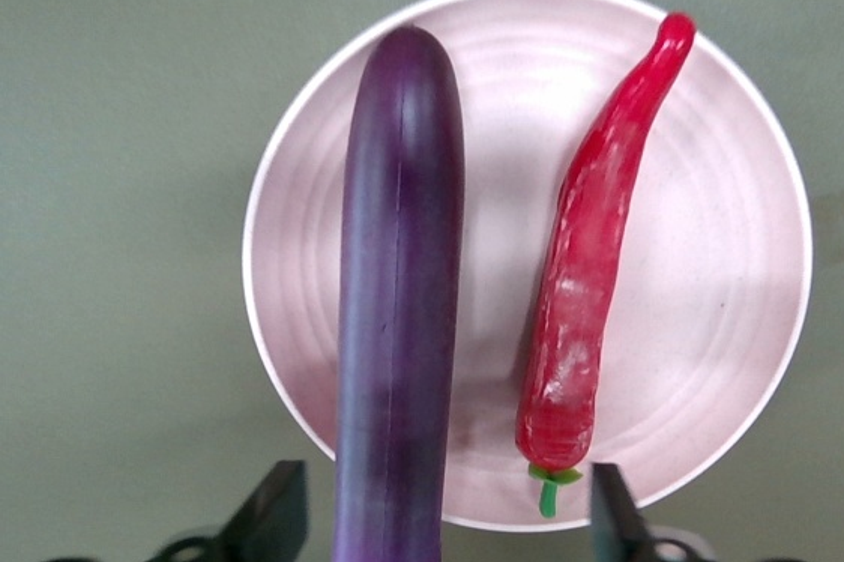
1. How far in the gripper's pointing direction does the pink plate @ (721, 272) lie beyond the fingertips?
A. 2.2 cm B. 3.6 cm C. 5.9 cm
C.
2. 2 cm forward along the gripper axis — would that still leave it short of the red chili pepper?
A. No B. Yes
B.
3. The pink plate right of the gripper?
A. No B. Yes
B.
4. Does the glossy purple eggplant sit on the left-hand side of the gripper in this picture?
A. No B. Yes
B.
5. How far ahead of the fingertips is the glossy purple eggplant, measured along the gripper's pointing direction (centimetres)?
0.5 cm
6. Shift the hand to face the red chili pepper: how much over and up or down?
A. 4.8 cm right; 5.5 cm down B. 4.8 cm left; 5.5 cm up C. 4.8 cm left; 5.5 cm down D. 4.8 cm right; 5.5 cm up
D.
7. Would you say the end effector should go up or down, in its camera view, to point directly at the glossy purple eggplant?
A. down B. up
B.
